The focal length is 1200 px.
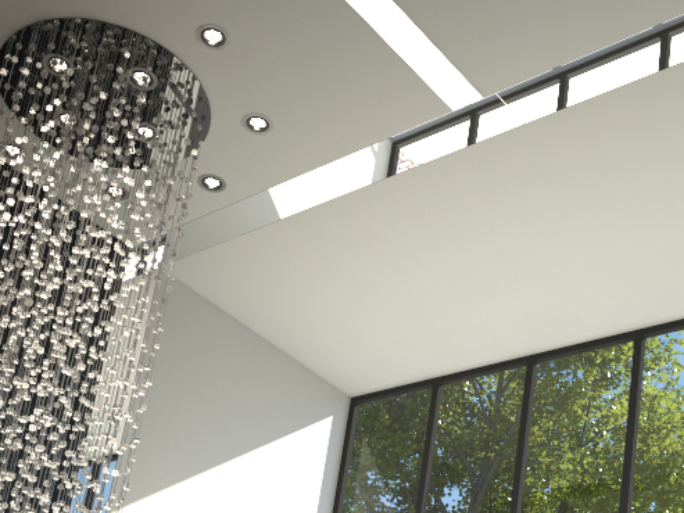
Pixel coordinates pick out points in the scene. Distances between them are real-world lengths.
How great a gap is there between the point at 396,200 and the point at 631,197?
56.1 inches

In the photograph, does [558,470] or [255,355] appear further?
[255,355]

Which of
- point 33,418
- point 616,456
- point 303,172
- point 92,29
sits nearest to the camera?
point 33,418

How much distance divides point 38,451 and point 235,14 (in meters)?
2.56

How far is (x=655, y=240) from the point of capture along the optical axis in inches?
316

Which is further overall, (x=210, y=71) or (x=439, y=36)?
(x=210, y=71)

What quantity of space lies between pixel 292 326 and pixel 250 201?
161 centimetres

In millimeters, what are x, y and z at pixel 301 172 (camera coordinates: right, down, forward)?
(-260, -499, 7914)

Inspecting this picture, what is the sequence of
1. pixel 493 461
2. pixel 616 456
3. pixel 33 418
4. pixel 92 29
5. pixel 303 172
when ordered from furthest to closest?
pixel 493 461
pixel 616 456
pixel 303 172
pixel 92 29
pixel 33 418

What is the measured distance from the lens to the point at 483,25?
670 centimetres

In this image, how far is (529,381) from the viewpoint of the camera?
9313 millimetres

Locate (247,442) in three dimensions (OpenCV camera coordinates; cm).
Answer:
(-72, 142, 933)

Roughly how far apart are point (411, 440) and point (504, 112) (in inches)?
134

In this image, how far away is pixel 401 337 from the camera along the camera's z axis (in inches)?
374

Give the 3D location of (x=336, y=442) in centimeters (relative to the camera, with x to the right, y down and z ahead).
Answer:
(-3, 155, 1018)

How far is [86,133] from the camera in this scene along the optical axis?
7.85m

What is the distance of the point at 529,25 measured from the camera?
6.66 metres

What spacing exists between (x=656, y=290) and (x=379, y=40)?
2852 mm

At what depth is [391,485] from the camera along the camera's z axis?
31.8 ft

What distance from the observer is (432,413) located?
9.78m

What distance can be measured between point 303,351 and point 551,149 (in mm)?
3178

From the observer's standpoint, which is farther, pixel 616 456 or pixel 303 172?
pixel 616 456

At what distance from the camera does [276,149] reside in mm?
7749
